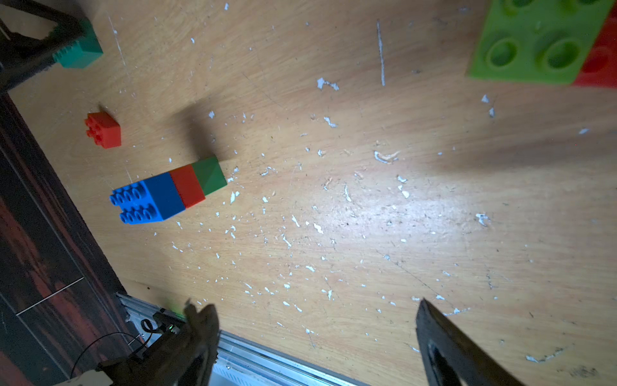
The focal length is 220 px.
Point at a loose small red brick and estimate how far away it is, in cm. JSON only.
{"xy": [102, 128], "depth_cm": 27.4}
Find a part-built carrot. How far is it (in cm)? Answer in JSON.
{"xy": [540, 45], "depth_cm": 7.3}
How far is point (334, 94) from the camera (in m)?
0.147
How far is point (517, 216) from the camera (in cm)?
12.6
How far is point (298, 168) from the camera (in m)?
0.182
